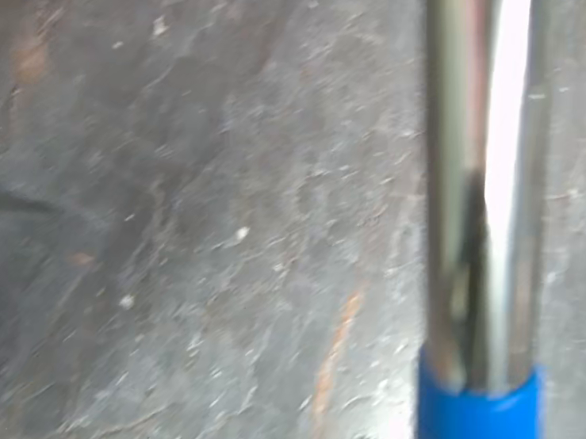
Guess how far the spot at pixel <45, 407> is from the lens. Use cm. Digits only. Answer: 21.1
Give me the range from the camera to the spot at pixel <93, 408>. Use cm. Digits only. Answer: 21.4
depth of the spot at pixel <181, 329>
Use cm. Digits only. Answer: 22.3
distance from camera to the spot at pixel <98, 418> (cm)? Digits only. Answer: 21.4
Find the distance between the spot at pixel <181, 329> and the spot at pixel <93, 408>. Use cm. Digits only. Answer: 4.2
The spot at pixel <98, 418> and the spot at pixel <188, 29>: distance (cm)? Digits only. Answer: 15.8
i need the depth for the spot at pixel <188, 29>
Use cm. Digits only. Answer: 24.1
